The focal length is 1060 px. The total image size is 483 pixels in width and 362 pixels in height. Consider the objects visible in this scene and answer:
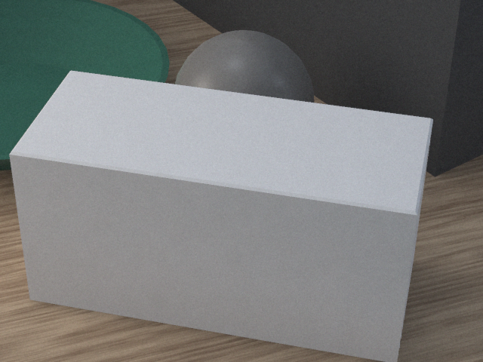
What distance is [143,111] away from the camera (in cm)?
35.3

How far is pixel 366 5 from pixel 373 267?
0.474ft

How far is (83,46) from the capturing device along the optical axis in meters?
0.496

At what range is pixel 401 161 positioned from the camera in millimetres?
332

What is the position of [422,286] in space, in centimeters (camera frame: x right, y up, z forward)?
(6.5, -3.8, 37.9)

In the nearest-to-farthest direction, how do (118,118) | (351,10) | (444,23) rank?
(118,118) → (444,23) → (351,10)

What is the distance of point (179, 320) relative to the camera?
359 millimetres

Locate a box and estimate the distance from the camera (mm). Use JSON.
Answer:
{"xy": [223, 211], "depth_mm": 327}

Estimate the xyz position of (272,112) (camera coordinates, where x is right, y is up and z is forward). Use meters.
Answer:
(0.010, 0.023, 0.354)

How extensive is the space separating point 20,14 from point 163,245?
20.8cm

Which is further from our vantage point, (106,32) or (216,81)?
(106,32)

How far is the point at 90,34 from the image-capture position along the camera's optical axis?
49.7 cm

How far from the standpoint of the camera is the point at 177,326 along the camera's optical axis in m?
0.362

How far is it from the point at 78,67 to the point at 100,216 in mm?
167

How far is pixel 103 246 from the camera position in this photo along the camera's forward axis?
13.68 inches

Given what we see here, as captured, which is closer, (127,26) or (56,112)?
(56,112)

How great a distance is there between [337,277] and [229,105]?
2.76 inches

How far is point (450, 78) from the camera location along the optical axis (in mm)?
407
